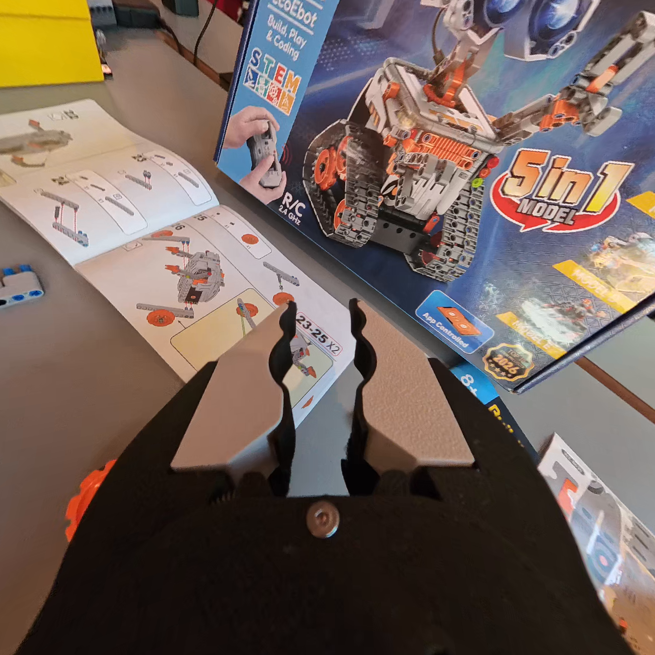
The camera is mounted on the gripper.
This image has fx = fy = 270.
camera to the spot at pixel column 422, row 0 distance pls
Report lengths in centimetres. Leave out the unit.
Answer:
15.2
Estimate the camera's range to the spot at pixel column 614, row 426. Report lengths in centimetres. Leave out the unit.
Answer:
24.9
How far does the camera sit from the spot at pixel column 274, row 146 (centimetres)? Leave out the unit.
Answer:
21.8
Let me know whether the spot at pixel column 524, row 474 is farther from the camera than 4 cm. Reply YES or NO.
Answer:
YES
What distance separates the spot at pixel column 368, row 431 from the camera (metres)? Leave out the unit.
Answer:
0.071
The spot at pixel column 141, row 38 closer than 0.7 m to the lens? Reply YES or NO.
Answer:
YES
